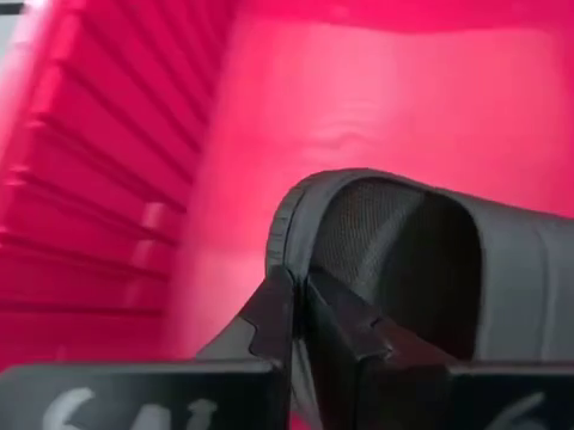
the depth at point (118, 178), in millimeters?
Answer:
277 millimeters.
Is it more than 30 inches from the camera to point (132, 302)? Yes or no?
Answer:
no
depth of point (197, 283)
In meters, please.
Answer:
The depth is 0.368 meters.
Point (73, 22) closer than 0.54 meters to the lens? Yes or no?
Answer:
yes
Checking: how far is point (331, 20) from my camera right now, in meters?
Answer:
Somewhere near 0.426 meters.
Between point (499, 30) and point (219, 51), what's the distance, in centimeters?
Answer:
About 27.7 centimeters apart.
